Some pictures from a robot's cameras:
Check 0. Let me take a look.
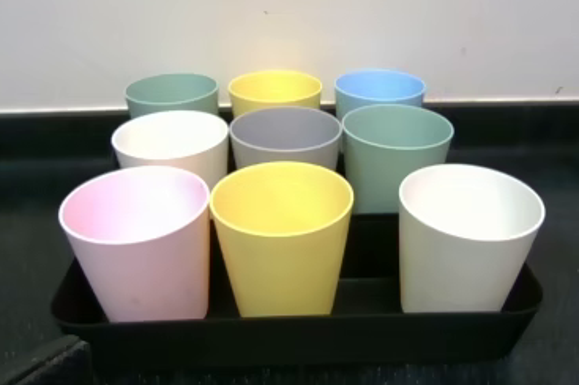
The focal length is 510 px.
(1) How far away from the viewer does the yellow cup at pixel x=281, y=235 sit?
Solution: ~243 mm.
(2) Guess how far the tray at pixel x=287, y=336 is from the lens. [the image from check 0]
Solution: ~271 mm.
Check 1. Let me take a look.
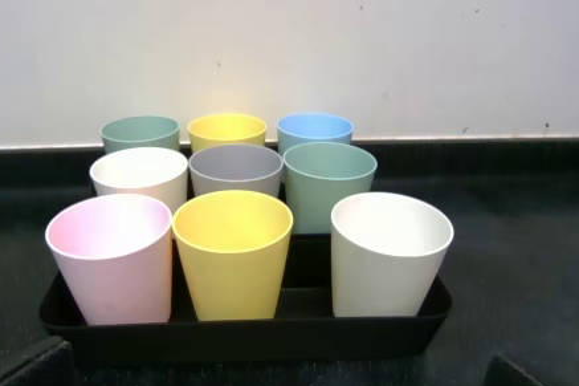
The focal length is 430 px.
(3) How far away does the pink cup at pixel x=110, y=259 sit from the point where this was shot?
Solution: ~237 mm.
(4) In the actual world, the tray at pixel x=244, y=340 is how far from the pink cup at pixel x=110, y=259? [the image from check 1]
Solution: ~97 mm.
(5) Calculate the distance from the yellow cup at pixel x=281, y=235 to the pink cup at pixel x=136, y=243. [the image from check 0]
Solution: ~67 mm.
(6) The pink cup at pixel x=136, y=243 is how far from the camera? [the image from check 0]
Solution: ~237 mm.
